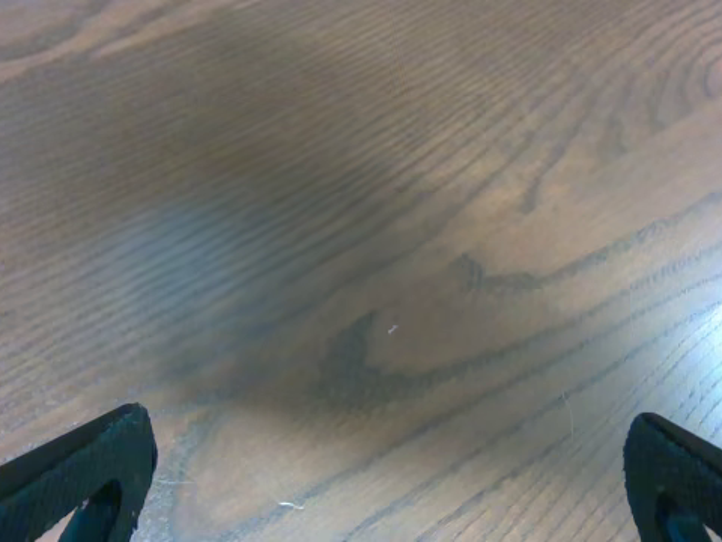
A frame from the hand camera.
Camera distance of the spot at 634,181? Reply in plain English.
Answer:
Somewhere near 27.5 centimeters.
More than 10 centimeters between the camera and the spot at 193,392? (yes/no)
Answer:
Yes.
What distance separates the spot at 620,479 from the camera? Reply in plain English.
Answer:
21.8 centimeters or so.
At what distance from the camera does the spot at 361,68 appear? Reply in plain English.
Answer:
Depth: 27.3 centimeters.
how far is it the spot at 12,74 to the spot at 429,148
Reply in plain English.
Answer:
Around 20.8 centimeters, point to point.
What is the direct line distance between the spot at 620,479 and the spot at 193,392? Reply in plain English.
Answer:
Best guess: 19.4 centimeters.
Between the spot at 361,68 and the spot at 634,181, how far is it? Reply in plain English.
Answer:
It comes to 17.0 centimeters.
